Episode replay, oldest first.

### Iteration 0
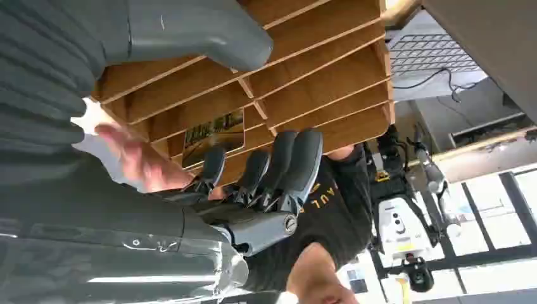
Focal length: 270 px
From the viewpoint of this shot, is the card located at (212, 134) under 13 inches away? yes
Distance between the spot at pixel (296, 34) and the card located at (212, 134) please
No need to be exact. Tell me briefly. Roughly 4 inches.
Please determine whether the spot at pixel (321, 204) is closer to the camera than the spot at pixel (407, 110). yes
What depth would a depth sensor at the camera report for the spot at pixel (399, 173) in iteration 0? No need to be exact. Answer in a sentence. I'd say 69 inches.

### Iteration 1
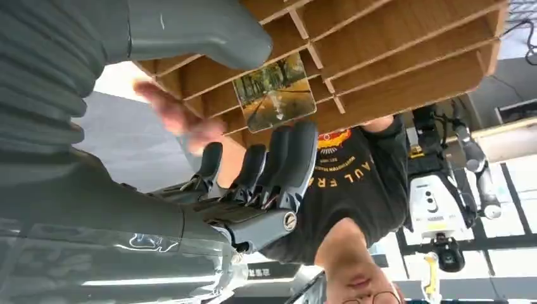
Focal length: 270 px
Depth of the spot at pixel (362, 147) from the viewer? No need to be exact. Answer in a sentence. It's 30 inches away.
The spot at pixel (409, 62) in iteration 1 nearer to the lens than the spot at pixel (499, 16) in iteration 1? no
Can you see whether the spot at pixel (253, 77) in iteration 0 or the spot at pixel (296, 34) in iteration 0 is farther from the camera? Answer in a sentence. It would be the spot at pixel (253, 77) in iteration 0.

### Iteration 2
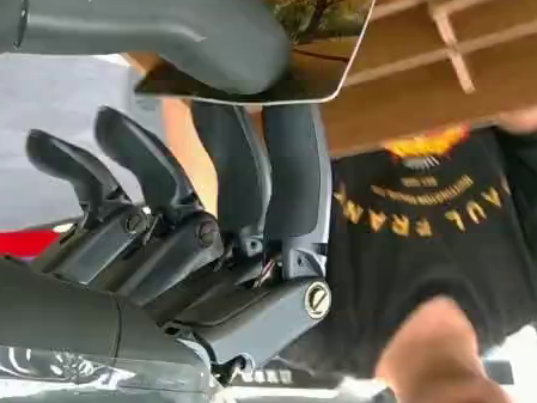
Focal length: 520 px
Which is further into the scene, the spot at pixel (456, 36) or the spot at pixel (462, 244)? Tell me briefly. The spot at pixel (462, 244), by depth.
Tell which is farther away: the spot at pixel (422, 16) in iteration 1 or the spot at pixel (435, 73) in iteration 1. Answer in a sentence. I'd go with the spot at pixel (435, 73) in iteration 1.
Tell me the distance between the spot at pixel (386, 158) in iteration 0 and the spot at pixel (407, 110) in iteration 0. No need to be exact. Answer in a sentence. The distance is about 38 inches.
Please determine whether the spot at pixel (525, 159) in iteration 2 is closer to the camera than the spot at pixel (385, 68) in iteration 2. no
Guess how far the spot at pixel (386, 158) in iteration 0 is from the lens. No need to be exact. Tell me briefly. Roughly 70 inches from the viewpoint.
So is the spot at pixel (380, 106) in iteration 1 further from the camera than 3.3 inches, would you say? yes
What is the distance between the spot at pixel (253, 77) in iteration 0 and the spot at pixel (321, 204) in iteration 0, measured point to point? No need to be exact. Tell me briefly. ~25 inches
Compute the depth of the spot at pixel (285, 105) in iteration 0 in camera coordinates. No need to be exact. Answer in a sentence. Its depth is about 8 inches.
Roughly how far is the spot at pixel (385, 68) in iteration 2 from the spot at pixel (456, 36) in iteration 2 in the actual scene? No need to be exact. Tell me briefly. Roughly 1 inch.
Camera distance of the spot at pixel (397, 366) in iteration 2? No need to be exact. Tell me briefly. Close to 26 inches.
